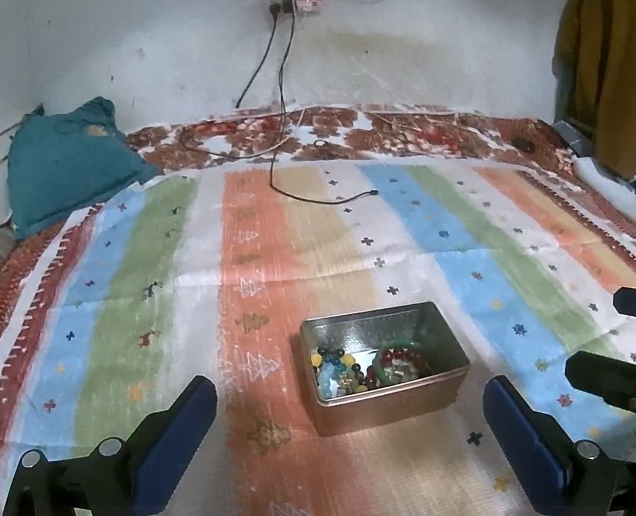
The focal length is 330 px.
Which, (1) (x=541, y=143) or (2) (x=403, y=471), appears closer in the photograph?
(2) (x=403, y=471)

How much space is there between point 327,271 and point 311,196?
9.29 inches

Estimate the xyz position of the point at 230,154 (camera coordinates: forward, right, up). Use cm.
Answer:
(84.2, -23.7, 27.9)

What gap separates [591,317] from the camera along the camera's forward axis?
0.39 m

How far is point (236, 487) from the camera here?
8.74 inches

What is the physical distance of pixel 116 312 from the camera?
394mm

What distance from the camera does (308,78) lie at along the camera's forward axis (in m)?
1.00

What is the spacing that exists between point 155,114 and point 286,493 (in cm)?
114.8

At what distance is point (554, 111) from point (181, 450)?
1689 millimetres

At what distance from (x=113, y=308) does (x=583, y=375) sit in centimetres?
50.2

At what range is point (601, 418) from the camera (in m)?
0.24

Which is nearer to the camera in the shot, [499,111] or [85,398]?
[85,398]

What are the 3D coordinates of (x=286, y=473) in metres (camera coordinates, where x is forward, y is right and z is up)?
(0.238, -0.031, -0.181)

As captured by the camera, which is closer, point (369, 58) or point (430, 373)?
point (430, 373)

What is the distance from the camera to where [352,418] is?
0.26 meters

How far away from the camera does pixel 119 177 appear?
0.70 metres

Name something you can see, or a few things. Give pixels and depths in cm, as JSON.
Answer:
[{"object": "beaded jewelry", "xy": [371, 369], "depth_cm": 32.7}, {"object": "tin", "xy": [387, 418], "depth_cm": 27.4}]

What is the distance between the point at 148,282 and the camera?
439 mm
